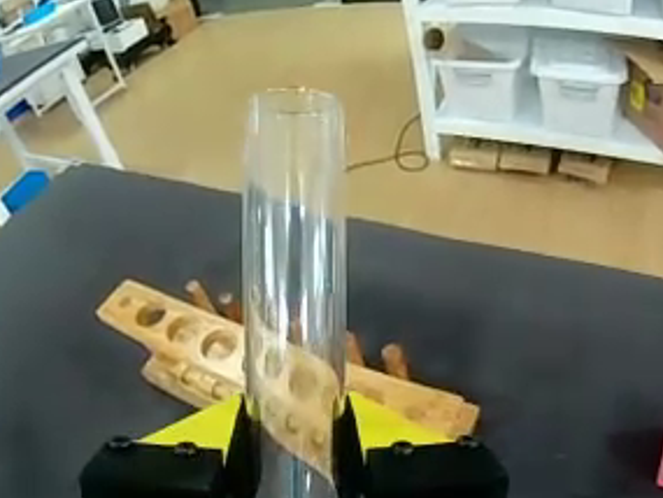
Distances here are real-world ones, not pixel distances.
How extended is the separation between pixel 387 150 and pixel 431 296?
159.0cm

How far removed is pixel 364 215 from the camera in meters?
1.671

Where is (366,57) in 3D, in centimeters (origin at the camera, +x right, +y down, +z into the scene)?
(19.9, -105.7, 257.3)

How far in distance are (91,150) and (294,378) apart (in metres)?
3.029

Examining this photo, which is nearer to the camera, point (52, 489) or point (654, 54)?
point (52, 489)

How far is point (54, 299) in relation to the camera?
463mm

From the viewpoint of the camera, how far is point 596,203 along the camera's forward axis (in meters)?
1.429

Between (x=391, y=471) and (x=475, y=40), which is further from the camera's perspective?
(x=475, y=40)

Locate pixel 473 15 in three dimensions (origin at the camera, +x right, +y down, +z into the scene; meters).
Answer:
(0.419, -0.673, 1.275)

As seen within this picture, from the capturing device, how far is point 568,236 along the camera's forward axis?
137.2 centimetres

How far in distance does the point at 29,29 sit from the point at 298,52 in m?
1.864

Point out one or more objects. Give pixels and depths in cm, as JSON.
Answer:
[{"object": "tube", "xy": [296, 238], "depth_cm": 10.4}, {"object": "rack", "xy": [189, 336], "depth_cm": 29.0}]

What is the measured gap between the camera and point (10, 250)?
0.550 meters

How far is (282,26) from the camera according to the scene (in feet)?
10.687

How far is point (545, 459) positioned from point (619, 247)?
126.3cm

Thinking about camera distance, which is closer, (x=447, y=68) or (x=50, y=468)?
(x=50, y=468)

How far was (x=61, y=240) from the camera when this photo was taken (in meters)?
0.536

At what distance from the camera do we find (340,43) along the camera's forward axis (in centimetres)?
279.7
